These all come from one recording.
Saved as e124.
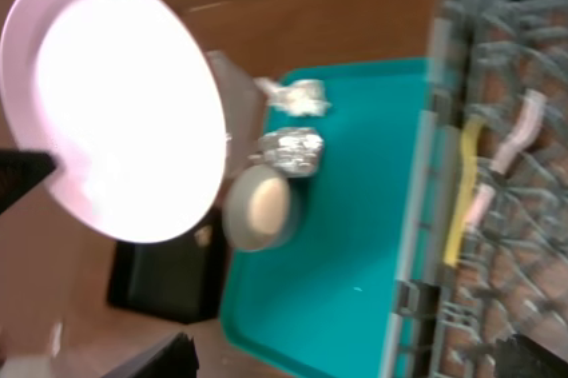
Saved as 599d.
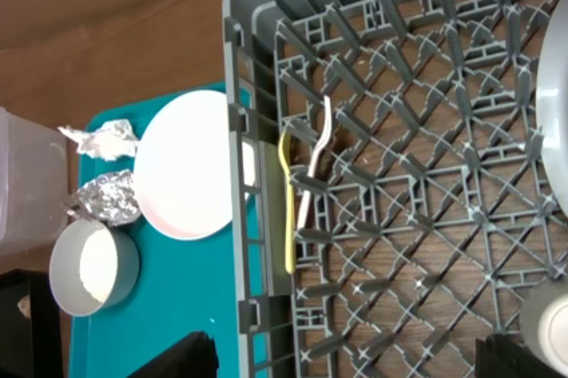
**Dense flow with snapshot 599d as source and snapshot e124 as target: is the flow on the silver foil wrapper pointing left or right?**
Right.

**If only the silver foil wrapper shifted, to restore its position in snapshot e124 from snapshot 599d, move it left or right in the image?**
Right.

